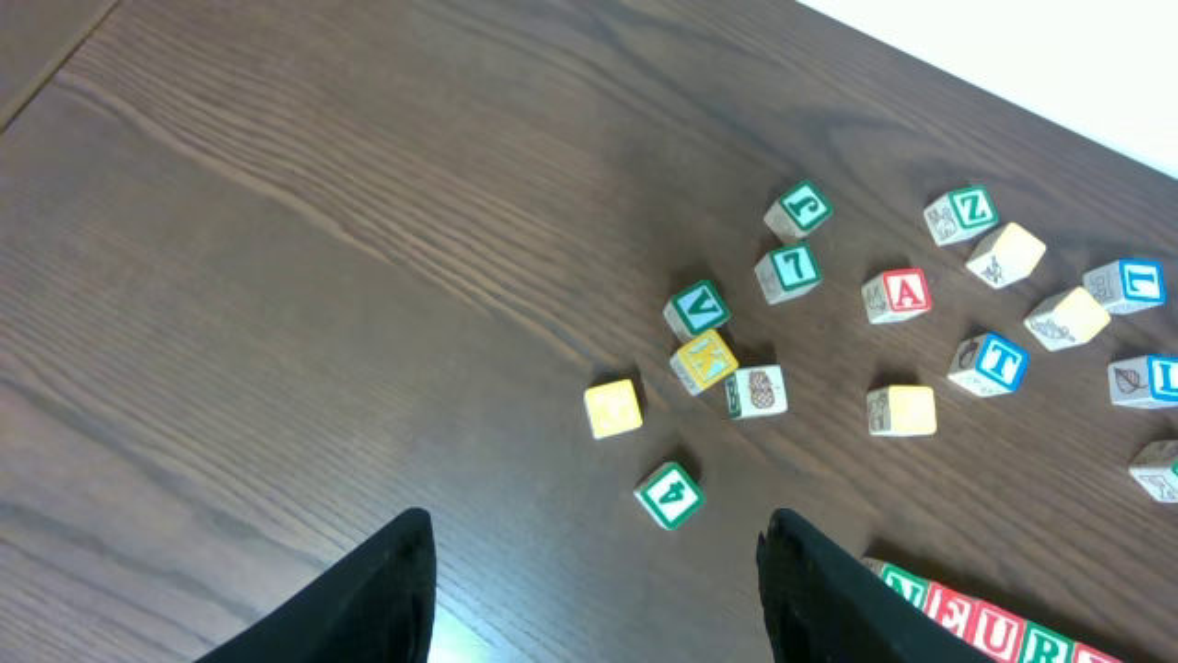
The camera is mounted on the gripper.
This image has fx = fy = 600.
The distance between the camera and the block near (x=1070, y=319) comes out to 40.1 cm.
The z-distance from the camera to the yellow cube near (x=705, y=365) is 38.1 cm.
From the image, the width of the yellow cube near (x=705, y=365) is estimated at 3.5 cm.
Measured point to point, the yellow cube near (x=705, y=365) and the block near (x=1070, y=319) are 25.5 cm apart.
